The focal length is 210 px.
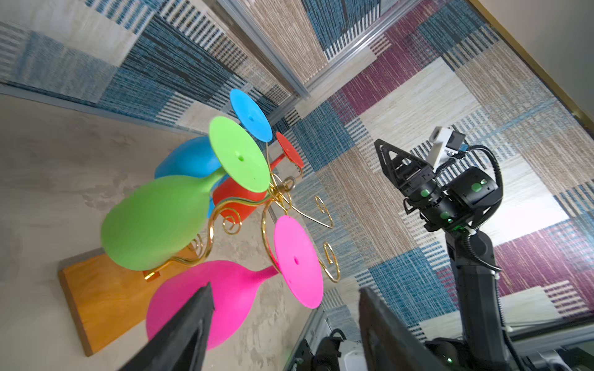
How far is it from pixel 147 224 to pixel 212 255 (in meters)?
0.378

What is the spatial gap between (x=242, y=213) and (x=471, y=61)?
82.6cm

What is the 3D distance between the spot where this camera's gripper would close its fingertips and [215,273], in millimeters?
137

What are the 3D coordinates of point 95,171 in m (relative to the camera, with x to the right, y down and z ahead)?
(-0.378, -0.015, 0.414)

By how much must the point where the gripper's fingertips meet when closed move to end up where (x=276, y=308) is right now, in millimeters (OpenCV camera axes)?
(-27, 316, 539)

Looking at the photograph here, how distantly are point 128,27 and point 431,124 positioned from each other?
855 millimetres

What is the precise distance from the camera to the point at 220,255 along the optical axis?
22.14 inches

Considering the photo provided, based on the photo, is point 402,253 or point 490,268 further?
point 402,253

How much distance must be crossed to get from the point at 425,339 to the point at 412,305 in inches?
4.25

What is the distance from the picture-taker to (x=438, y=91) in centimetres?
68.7

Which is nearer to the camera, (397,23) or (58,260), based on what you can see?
(58,260)

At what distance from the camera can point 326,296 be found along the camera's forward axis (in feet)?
2.796

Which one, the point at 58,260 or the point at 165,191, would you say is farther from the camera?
the point at 58,260

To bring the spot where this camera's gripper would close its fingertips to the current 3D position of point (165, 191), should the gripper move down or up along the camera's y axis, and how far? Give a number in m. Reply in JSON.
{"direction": "up", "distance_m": 0.040}

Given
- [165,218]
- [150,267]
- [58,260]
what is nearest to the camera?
[165,218]

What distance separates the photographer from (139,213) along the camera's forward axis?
19.8cm

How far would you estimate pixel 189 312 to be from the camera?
7.6 cm

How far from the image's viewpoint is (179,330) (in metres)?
0.069

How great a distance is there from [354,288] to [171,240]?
786 millimetres

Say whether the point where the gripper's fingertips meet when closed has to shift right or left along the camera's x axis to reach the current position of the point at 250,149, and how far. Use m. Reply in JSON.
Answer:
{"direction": "left", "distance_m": 0.034}

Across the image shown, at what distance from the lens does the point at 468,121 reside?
0.651 m

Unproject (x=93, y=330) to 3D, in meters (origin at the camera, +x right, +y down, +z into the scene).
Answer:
(-0.268, 0.199, 0.291)

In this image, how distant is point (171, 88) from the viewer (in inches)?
22.80

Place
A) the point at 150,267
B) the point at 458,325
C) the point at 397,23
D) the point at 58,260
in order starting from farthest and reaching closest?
1. the point at 397,23
2. the point at 458,325
3. the point at 58,260
4. the point at 150,267

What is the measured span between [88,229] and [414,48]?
39.47 inches

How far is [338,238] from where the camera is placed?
0.833 metres

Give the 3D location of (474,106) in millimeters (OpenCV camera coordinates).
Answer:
(589, -212, 645)
